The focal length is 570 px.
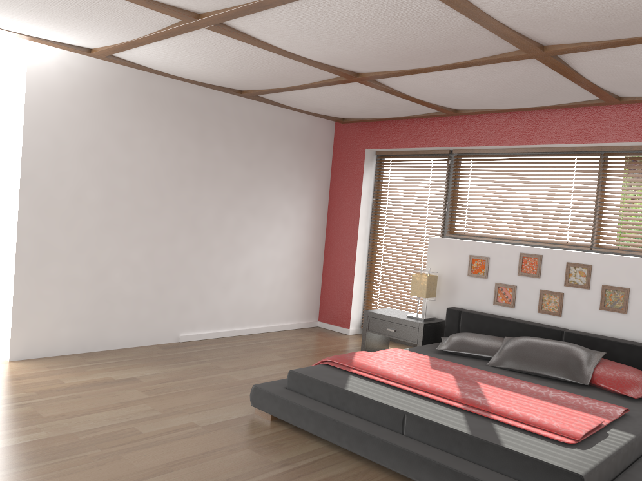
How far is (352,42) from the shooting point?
3.29 metres

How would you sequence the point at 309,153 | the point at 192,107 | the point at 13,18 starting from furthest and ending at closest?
the point at 309,153 → the point at 192,107 → the point at 13,18

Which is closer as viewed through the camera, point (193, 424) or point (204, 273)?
point (193, 424)

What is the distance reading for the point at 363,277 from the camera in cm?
657

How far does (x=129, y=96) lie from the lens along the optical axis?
488cm

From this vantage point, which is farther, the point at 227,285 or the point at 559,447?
the point at 227,285

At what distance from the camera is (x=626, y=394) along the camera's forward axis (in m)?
3.64

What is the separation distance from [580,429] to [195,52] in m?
3.26

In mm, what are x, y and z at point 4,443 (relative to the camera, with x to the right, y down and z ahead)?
(-1637, 1051, 2954)

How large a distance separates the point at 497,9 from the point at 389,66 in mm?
1174

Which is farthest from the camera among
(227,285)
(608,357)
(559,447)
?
(227,285)

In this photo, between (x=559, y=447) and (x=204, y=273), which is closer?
(x=559, y=447)

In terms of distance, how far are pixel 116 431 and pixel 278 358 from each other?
2.08 meters

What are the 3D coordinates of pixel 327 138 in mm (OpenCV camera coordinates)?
(71, -1191, 6652)

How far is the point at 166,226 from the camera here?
17.2 ft

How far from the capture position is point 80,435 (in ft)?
10.3

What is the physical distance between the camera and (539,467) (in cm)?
253

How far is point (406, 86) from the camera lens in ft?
14.5

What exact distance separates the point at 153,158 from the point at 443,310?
3.06 metres

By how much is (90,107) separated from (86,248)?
45.4 inches

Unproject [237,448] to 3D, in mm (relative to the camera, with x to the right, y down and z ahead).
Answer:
(-459, 1144, 3135)

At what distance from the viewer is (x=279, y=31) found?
3.31 metres

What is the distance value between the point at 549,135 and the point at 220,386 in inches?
136
